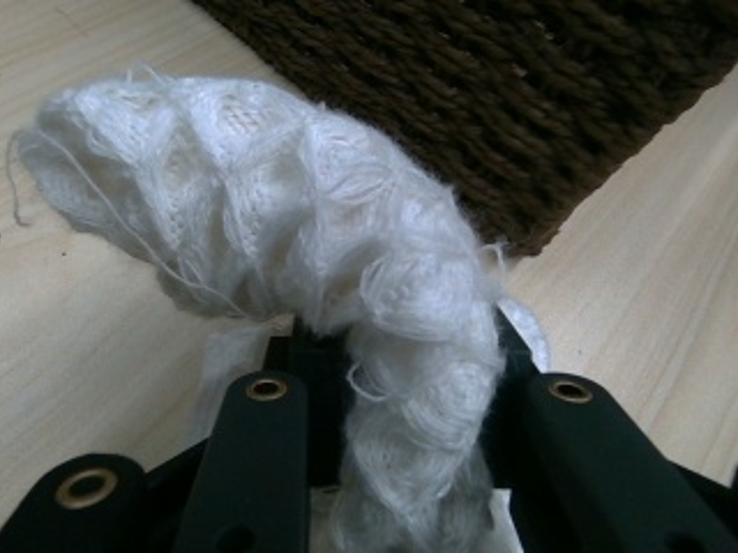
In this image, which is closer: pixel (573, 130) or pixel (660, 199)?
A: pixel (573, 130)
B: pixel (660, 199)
A
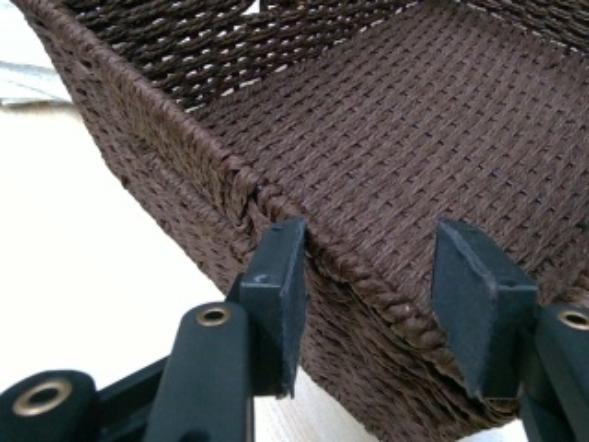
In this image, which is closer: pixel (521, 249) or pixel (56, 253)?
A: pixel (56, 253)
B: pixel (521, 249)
B
